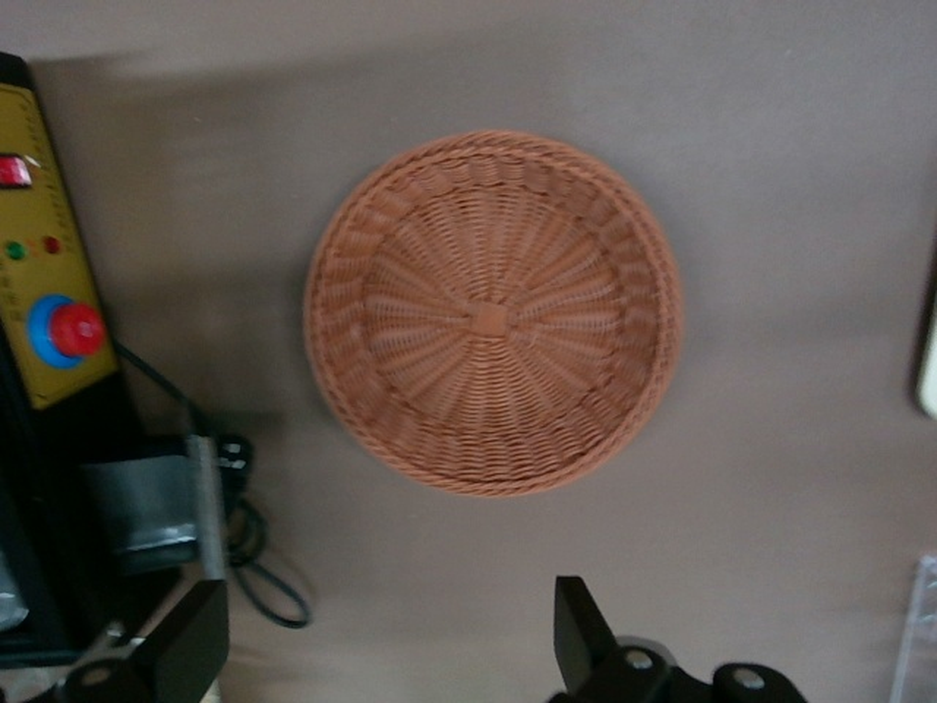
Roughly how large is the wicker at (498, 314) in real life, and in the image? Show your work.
Real size ≈ 29.1 cm
Opposite edges: (305, 314), (680, 314)
Apparent size = 680 - 305 = 375 px
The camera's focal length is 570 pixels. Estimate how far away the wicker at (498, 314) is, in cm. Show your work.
Depth = focal length × real size / apparent size = 570 × 29.1 / 375 = 44.2 cm
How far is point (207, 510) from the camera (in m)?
0.47
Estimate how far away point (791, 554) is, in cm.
55.7
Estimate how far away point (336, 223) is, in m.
0.43
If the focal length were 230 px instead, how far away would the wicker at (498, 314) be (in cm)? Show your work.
Depth = focal length × real size / apparent size = 230 × 29.1 / 375 = 17.8 cm
